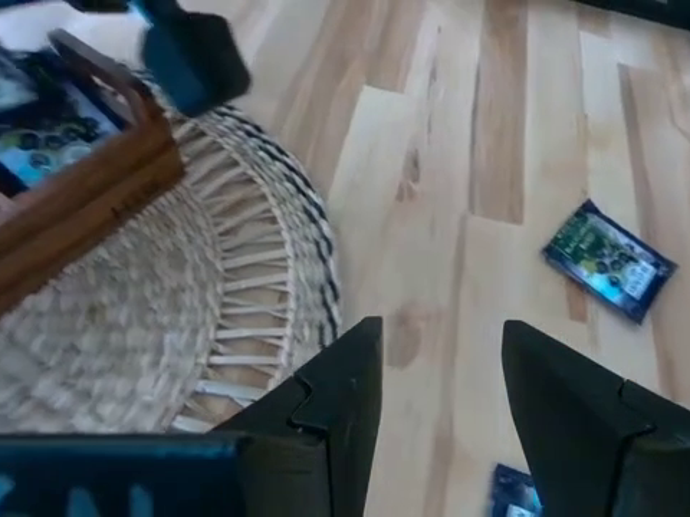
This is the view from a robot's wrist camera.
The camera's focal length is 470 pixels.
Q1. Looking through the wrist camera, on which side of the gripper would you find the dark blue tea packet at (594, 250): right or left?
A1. right

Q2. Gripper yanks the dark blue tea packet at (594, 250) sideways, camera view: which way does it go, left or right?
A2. left

